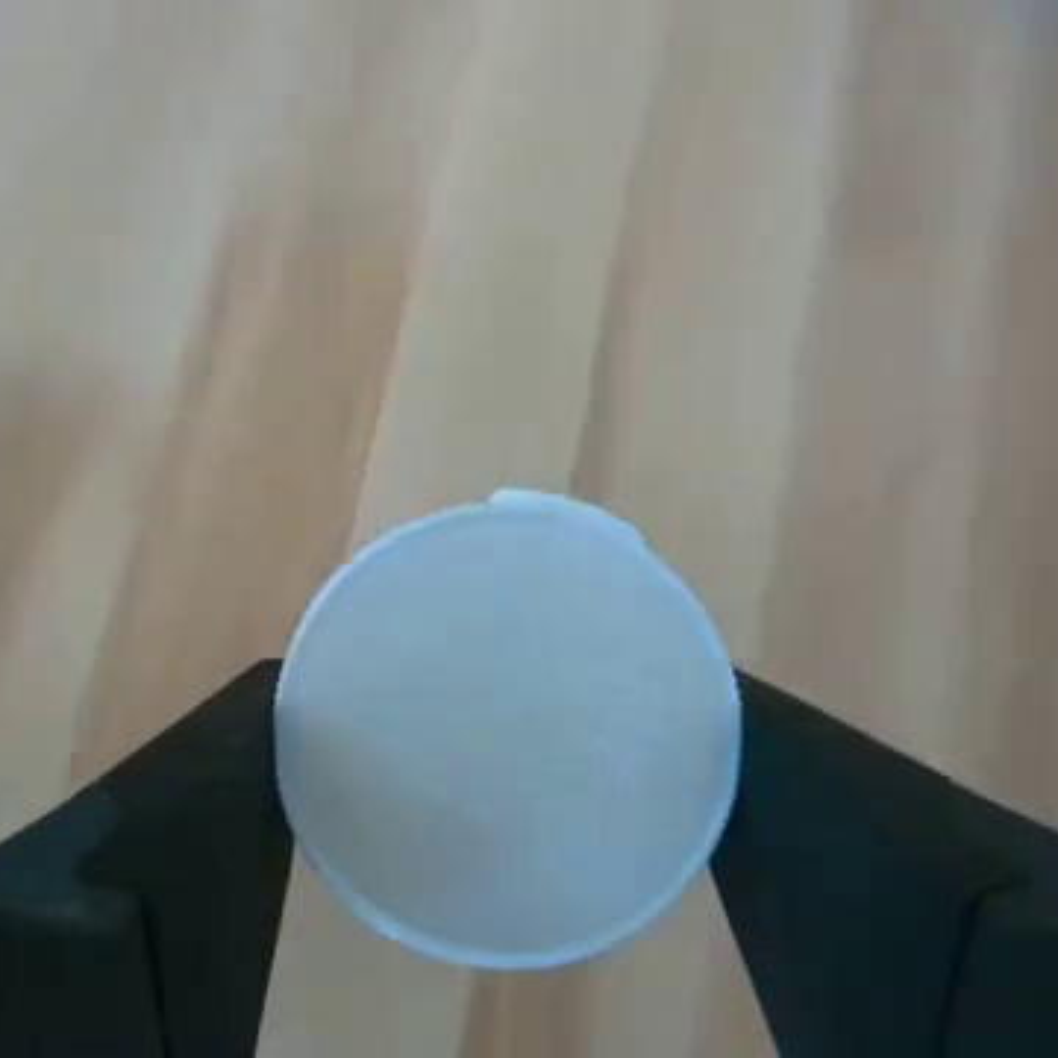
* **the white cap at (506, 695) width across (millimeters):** 43
